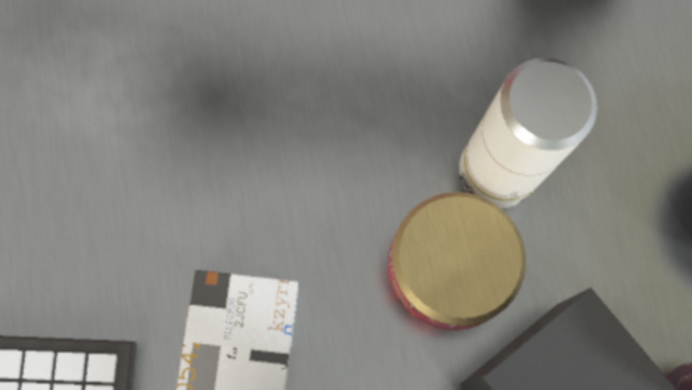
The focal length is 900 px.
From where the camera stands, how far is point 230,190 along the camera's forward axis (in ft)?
1.969

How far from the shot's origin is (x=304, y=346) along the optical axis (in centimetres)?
57.6

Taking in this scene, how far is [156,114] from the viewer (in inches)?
24.06

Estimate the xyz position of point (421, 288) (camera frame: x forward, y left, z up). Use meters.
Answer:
(0.555, -0.047, -0.058)

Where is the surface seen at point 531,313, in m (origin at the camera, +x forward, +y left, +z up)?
(0.590, -0.121, -0.078)

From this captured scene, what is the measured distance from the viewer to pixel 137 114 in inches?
24.03

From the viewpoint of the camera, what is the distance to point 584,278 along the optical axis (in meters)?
0.598

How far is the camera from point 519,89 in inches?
19.11

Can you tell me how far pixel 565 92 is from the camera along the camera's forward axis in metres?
0.486

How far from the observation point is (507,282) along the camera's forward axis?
0.559 metres

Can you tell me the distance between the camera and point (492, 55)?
63.6cm
